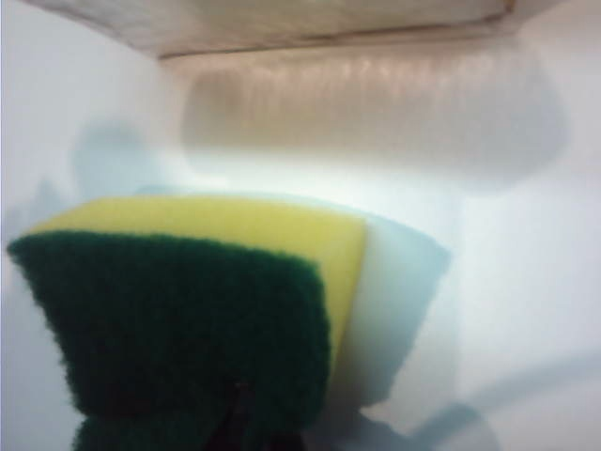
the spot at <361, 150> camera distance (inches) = 4
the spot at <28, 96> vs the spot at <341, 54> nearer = spot at <341, 54>
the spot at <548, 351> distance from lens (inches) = 3
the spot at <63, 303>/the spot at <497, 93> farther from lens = spot at <63, 303>
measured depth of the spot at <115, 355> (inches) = 4
